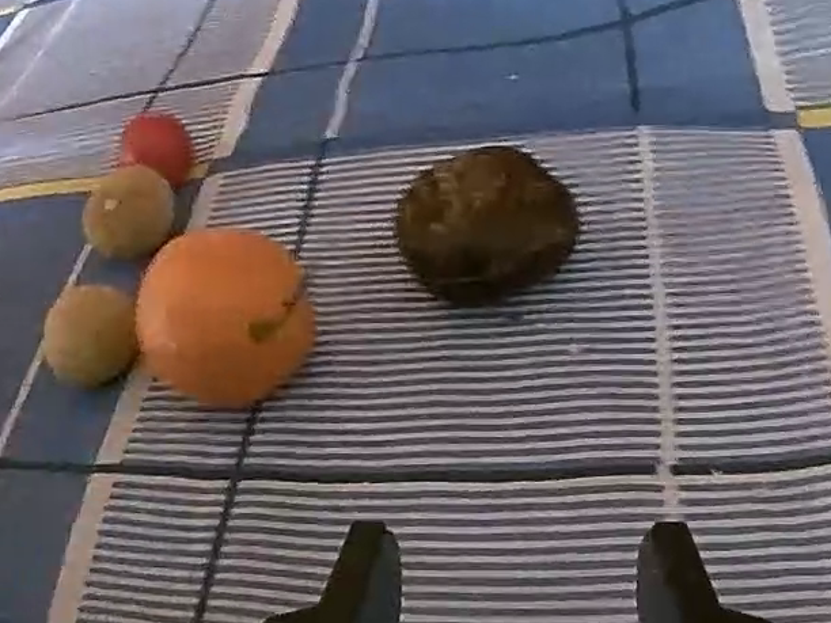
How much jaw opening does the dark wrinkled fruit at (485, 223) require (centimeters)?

4.0 centimeters

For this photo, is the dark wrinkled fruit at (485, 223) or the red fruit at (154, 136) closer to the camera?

the dark wrinkled fruit

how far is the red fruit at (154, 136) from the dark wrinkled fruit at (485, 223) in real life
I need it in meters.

0.122 meters

